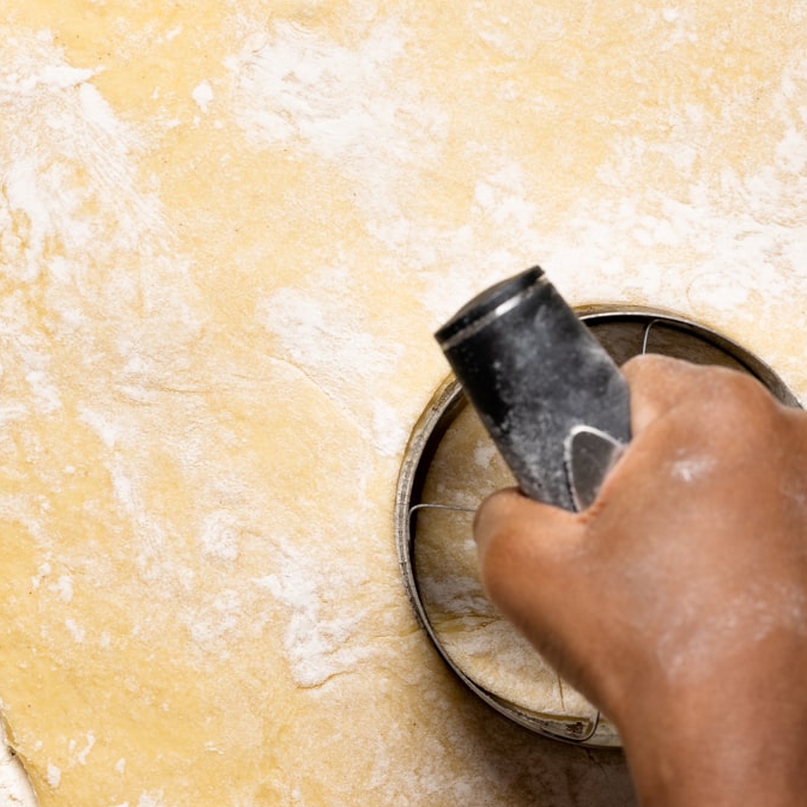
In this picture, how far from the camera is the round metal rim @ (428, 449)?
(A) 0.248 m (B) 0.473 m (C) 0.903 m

(B) 0.473 m

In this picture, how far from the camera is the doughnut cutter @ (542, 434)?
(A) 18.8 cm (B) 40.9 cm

(B) 40.9 cm

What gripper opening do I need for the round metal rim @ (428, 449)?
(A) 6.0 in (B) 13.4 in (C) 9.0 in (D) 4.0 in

(D) 4.0 in

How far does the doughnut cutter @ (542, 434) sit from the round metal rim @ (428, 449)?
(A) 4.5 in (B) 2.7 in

(B) 2.7 in

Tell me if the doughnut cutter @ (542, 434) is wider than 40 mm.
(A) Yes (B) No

(A) Yes

